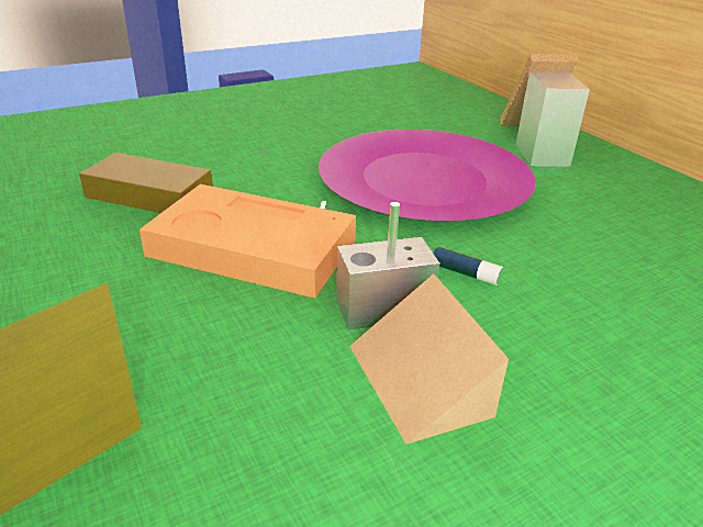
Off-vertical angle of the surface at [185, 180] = 89°
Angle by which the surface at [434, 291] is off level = 38°
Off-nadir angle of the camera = 57°
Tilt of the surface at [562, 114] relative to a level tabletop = 90°
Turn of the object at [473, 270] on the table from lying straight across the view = 31°
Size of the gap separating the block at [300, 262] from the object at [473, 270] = 8.4 centimetres
